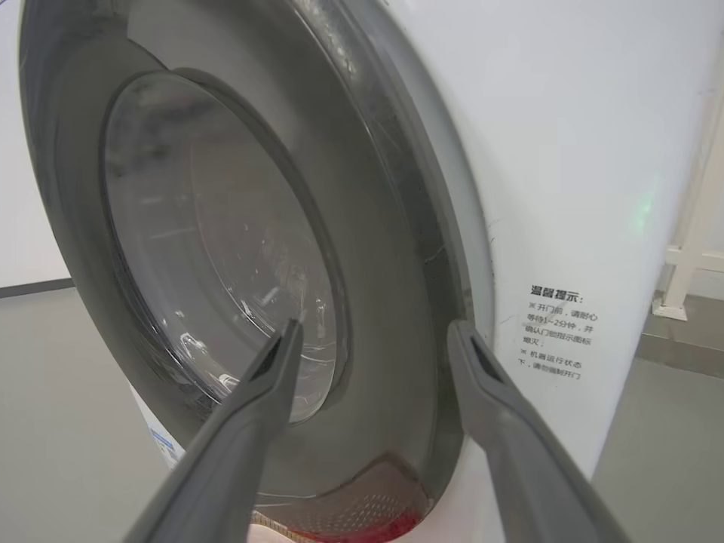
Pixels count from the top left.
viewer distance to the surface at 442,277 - 162 mm.
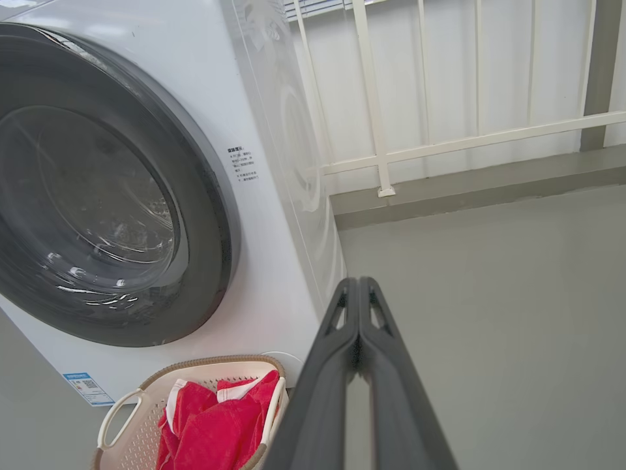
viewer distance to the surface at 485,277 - 884 mm.
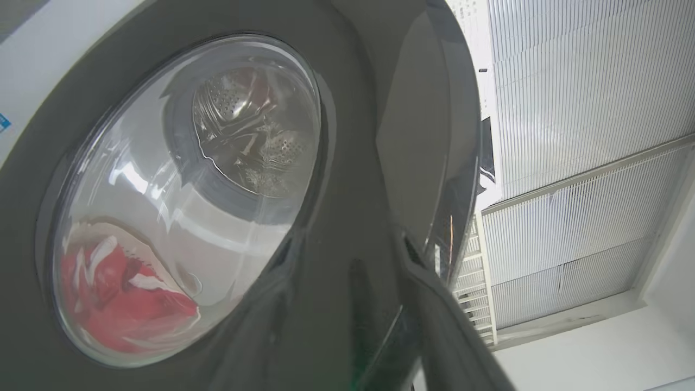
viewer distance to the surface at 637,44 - 1302 mm.
